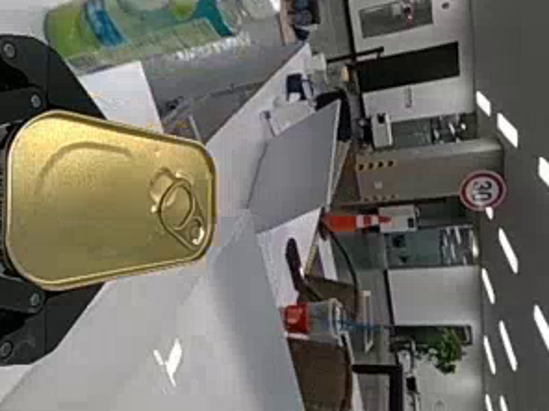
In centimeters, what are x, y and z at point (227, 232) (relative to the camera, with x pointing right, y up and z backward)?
(-4.6, -2.6, -39.5)

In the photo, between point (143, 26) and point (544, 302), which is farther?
point (544, 302)

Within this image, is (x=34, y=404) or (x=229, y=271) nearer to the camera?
(x=34, y=404)

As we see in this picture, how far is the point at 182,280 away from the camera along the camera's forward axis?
325 millimetres

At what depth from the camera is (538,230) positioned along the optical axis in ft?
18.712

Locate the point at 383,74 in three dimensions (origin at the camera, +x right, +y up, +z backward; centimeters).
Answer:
(283.7, 342.8, -1044.4)

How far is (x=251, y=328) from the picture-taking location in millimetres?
531

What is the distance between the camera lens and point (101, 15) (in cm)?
28.9

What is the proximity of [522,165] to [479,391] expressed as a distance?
5.763m

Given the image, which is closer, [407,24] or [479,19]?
[479,19]

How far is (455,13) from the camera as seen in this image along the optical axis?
949.7 cm

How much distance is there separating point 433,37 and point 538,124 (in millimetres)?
5450

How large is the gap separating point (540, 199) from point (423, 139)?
550.7 cm

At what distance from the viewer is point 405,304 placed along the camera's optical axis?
11.253 metres

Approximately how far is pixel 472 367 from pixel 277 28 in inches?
343.41

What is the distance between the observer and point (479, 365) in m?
9.201

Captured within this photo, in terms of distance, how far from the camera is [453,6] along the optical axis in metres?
9.456

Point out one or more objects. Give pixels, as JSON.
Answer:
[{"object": "can", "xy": [110, 202]}]
